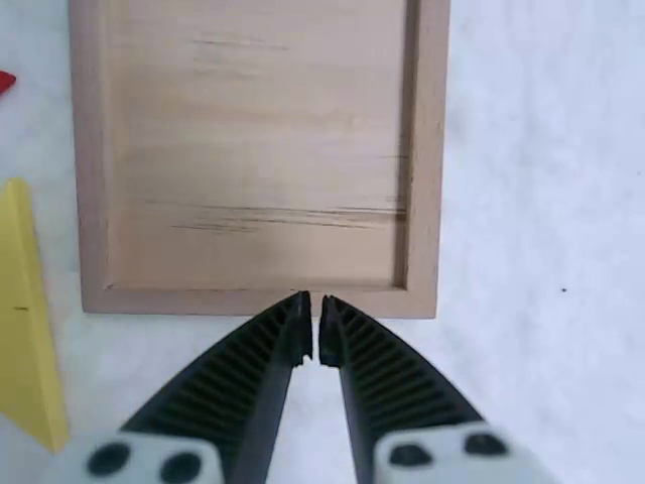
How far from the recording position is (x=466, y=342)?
161 mm

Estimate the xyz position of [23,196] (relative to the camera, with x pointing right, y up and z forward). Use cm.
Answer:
(-10.6, 1.6, 15.5)

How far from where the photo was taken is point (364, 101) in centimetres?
15.2

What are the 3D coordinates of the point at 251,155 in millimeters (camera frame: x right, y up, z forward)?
(-28, 29, 154)

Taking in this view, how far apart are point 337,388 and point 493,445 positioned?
92 mm

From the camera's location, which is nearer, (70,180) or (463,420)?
(463,420)

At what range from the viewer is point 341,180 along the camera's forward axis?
155 mm

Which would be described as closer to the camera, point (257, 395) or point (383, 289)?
point (257, 395)

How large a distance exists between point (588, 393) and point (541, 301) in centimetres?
3.8

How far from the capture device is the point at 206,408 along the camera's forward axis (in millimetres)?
87

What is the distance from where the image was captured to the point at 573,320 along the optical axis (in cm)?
15.9

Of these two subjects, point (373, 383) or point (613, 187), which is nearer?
point (373, 383)

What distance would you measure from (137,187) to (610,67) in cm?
16.3

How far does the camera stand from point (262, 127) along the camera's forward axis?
153 mm

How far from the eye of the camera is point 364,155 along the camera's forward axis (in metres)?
0.154

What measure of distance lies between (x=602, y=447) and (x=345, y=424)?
9.3cm

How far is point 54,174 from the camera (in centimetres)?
15.5

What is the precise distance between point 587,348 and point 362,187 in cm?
9.7

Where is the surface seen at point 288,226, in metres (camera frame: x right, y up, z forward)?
(-0.016, 0.006, 0.157)

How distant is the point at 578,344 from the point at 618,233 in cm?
4.1

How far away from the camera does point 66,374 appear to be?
6.45 inches
